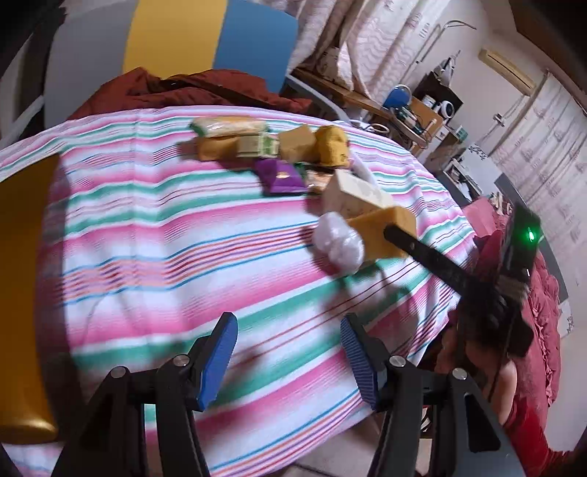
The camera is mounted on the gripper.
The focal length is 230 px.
nearer the camera? the striped tablecloth at (154,235) or the surface at (343,198)

striped tablecloth at (154,235)

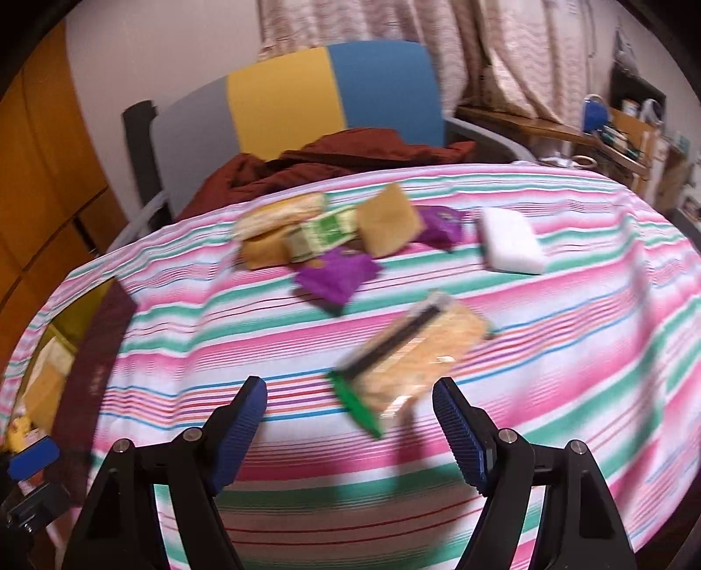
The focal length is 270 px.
nearer the camera? the surface at (293,470) or the surface at (139,430)

surface at (293,470)

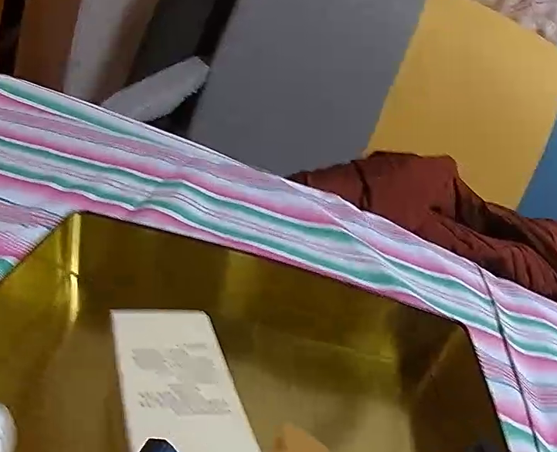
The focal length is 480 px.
nearer the camera? the white box at (177,387) or the gold tray at (254,279)

white box

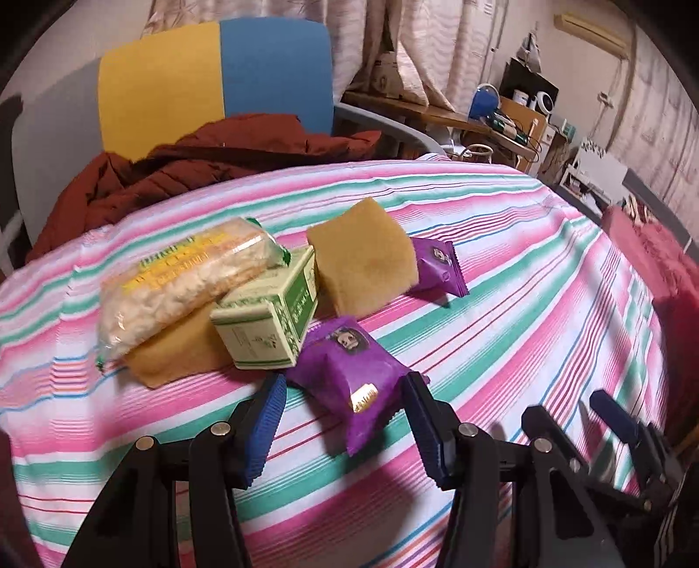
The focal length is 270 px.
nearer the camera? the tan sponge at (365,261) or the striped table at (524,271)

tan sponge

